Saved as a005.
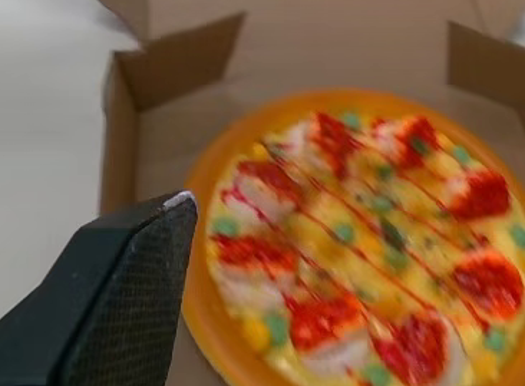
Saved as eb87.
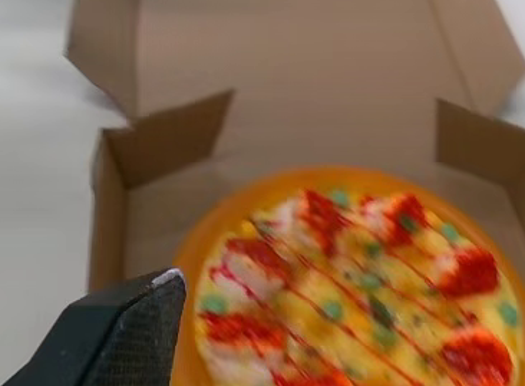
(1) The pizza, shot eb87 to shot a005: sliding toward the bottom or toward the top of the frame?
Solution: Toward the top.
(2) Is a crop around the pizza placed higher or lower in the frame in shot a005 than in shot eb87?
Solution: Higher.
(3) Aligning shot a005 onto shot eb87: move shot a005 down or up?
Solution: Down.
